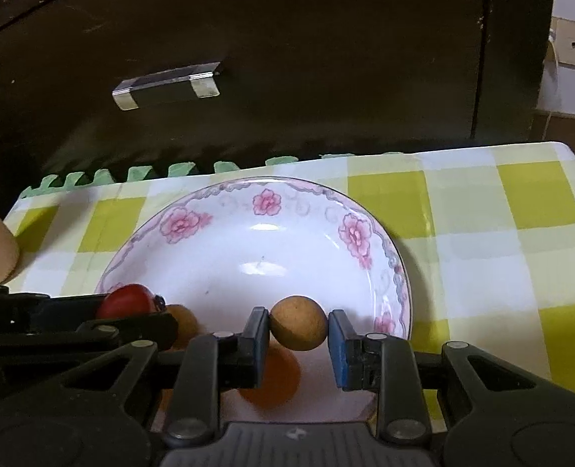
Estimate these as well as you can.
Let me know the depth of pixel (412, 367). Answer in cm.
Depth: 8.0 centimeters.
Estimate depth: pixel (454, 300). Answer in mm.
198 millimeters from the camera.
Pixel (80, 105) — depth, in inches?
Looks like 11.5 inches.
